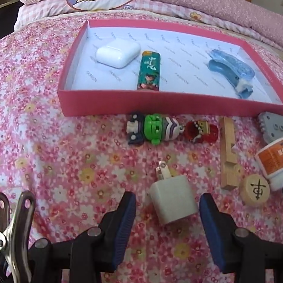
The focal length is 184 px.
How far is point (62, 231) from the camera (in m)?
0.106
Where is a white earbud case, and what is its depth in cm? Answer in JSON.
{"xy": [118, 52], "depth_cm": 18.1}
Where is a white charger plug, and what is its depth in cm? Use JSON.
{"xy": [172, 198], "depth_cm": 11.6}
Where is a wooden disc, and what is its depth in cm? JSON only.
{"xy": [255, 188], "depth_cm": 14.7}
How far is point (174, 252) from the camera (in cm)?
11.6
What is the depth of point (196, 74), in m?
0.223
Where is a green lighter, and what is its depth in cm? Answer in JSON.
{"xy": [149, 71], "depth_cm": 18.7}
